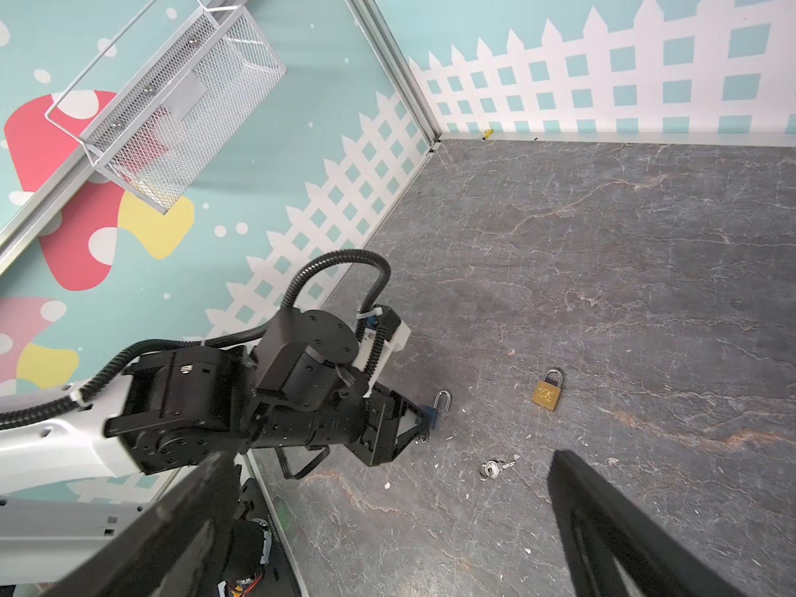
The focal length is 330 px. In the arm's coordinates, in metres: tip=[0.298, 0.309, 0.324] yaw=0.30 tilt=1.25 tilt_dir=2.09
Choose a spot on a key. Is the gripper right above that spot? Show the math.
Key: at (494, 468)
Spot straight below the gripper: (579, 558)
Error right in the image: about -0.060 m
Error up in the image: about 0.076 m
Image right, in the arm's axes = (cos(yaw), sin(yaw)) = (cos(0.30), sin(0.30)) = (0.955, 0.296)
Image up, in the arm's axes = (-sin(yaw), cos(yaw)) = (-0.296, 0.955)
Move = error right * image right + error up * image up = -0.060 * (0.955, 0.296) + 0.076 * (-0.296, 0.955) = (-0.080, 0.055) m
Goal = tip + move = (0.298, 0.309) + (-0.080, 0.055) = (0.218, 0.364) m
Length of the move = sqrt((-0.080)^2 + 0.055^2) = 0.097 m
Lined up (within 0.02 m)? 0.097 >= 0.02, so no
